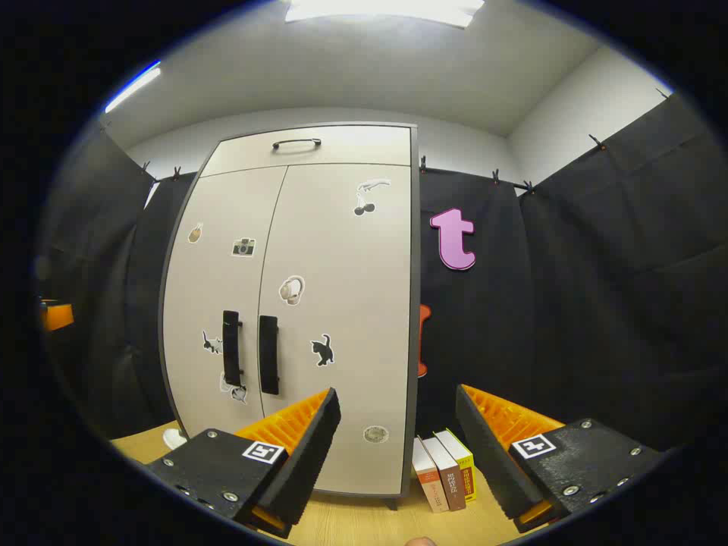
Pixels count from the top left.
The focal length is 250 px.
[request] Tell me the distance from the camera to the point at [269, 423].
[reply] Close to 3.6 inches.
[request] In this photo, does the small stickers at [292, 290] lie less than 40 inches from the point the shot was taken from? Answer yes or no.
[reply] Yes.
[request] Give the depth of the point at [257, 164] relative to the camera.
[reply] Around 19.8 inches.
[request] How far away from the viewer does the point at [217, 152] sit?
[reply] 20.1 inches from the camera.
